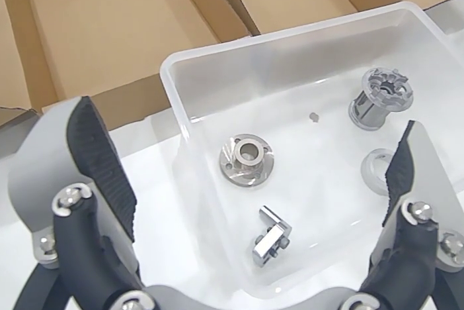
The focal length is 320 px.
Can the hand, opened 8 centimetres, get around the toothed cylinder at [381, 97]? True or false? true
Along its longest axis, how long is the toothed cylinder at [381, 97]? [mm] It's 75 millimetres long.
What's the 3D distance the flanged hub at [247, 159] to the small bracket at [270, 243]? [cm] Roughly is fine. Just about 9 centimetres.
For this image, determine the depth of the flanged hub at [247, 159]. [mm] Looks like 333 millimetres.
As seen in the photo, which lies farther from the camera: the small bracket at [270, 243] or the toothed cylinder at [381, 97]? The toothed cylinder, I'd say.
